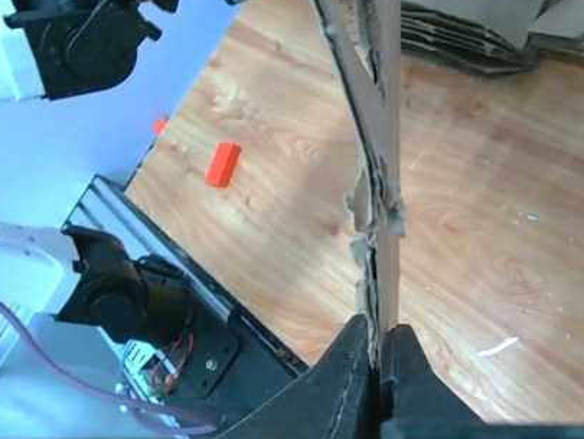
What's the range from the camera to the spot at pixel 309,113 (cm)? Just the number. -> 68.3
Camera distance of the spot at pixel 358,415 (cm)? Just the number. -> 9.0
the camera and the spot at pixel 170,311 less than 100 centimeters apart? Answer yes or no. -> yes
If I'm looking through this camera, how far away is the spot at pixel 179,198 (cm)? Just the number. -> 77.8
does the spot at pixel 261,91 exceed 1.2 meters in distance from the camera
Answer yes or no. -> no
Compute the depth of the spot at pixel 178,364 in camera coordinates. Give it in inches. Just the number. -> 26.2
